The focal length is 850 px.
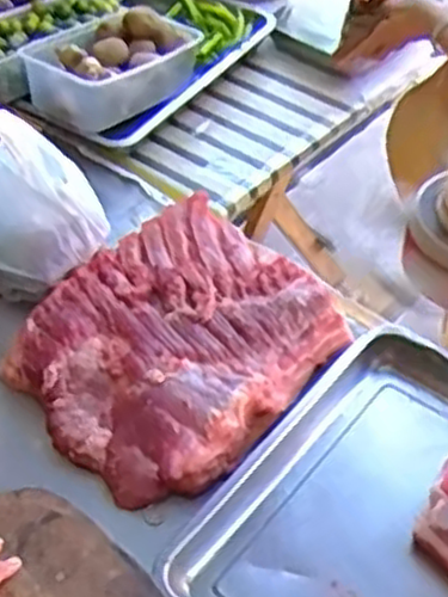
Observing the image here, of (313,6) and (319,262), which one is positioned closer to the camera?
(313,6)

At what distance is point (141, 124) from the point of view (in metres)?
1.212

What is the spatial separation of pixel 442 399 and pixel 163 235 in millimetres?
369

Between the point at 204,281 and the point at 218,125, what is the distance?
0.359 metres

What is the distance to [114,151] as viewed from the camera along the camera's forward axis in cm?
118.8

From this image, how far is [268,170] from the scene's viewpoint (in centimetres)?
115.7

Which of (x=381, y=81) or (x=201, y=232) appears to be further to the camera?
(x=381, y=81)

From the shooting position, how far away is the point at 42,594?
0.677m

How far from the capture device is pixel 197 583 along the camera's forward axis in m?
0.764

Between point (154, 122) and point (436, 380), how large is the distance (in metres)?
0.567

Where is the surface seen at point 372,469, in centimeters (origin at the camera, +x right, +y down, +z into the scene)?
(14.7, 17.0, 84.1)

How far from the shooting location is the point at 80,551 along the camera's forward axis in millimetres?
699

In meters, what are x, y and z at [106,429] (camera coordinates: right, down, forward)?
(-0.122, 0.136, 0.876)

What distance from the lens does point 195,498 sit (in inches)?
32.50

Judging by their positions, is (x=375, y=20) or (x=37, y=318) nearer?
(x=37, y=318)

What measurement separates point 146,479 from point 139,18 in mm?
703

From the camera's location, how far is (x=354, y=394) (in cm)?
89.0

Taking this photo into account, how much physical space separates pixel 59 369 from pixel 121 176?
393 millimetres

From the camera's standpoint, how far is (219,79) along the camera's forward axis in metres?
1.267

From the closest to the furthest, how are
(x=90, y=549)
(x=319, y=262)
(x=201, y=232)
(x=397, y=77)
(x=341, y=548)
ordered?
(x=90, y=549)
(x=341, y=548)
(x=201, y=232)
(x=397, y=77)
(x=319, y=262)

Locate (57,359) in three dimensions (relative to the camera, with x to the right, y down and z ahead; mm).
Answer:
(-175, 65, 892)

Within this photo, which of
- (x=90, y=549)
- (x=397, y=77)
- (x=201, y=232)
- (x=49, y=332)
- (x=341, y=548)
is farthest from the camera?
(x=397, y=77)

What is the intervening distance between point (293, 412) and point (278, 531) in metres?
0.122
